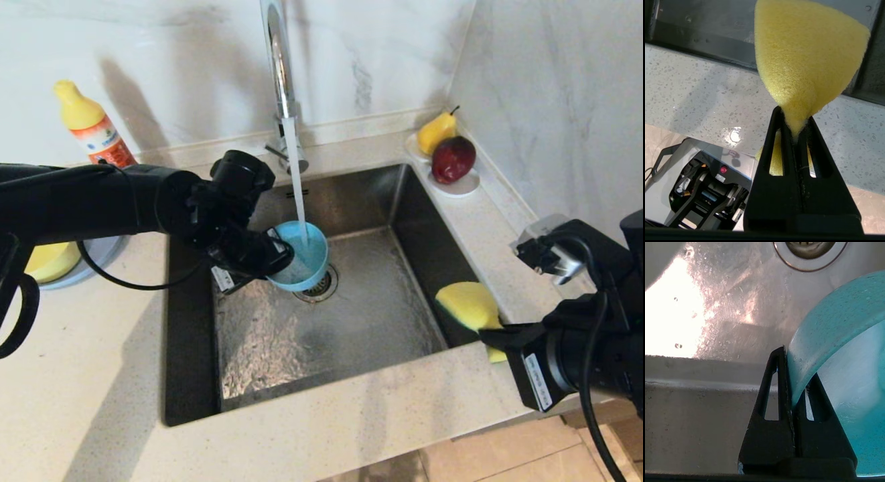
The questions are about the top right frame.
How far is point 657,155 away from the sponge @ 807,56, in centimeters? Just the number.
138.3
the depth at point 688,169, in centimeters? Just the number.
103.2
How far apart, point to point, are point 663,116 and point 688,169, in centimeters? Just the number.
81.4
How far from the camera would you say the sponge @ 807,56 is, in centimeters? Just the number.
11.4
What's the as-the-crow-flies distance from point 707,105 to point 723,72, in centimeters? Just the number.
4.5
Checking: how far is point 680,180 from my camera right now, in centimeters? Just the number.
104.4
